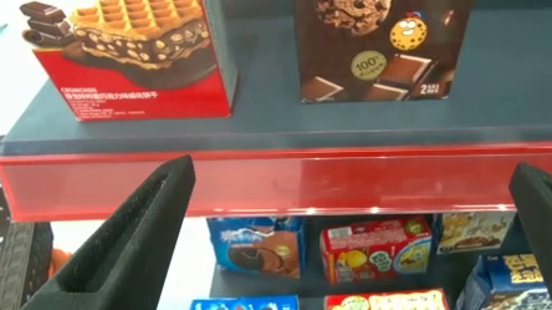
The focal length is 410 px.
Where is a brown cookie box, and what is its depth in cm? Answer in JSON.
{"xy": [382, 30], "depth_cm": 20.9}
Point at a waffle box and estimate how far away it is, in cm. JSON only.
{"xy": [126, 36], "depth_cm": 20.2}
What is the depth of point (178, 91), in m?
0.23
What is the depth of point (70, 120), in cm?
24.3
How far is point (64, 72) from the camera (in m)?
0.22
